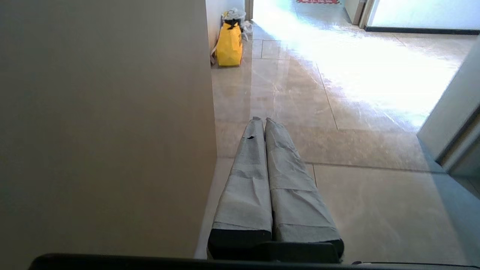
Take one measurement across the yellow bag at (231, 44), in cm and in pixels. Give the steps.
Real size ~ 18.4 cm
Edges: (217, 44), (242, 44)
Size in the image = 242 - 217 = 25 px
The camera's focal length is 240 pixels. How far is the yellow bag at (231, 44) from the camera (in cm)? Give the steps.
Distance = focal length * real size / size in the image = 240 * 18.4 / 25 = 176.6 cm
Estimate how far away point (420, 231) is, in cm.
82.0
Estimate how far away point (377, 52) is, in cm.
201.9
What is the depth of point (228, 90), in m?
1.514
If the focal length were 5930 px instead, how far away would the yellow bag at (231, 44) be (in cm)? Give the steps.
Distance = focal length * real size / size in the image = 5930 * 18.4 / 25 = 4364.5 cm
